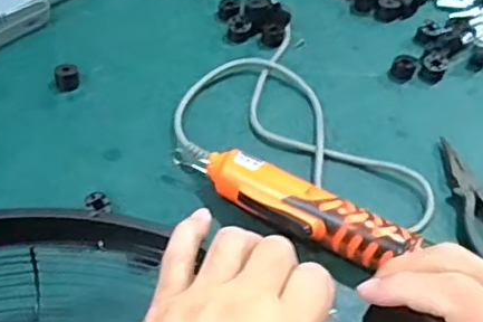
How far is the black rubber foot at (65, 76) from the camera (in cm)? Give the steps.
Opposite edges: (66, 63), (66, 92)
True size ~ 2.9 cm
Size in pixels = 92 - 63 = 29 px
Focal length ~ 640 px
Depth = focal length * true size / size in pixels = 640 * 2.9 / 29 = 64.0 cm
